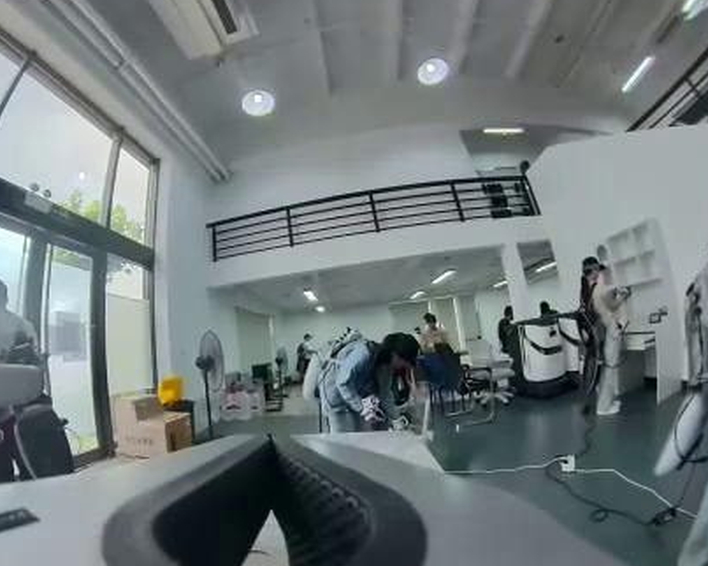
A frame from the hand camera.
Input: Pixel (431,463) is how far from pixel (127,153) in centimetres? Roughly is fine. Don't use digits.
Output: Four hundred seventy-six centimetres
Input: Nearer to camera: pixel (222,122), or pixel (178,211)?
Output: Pixel (178,211)
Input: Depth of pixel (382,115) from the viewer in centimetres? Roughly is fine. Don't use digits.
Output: Four hundred ninety-one centimetres
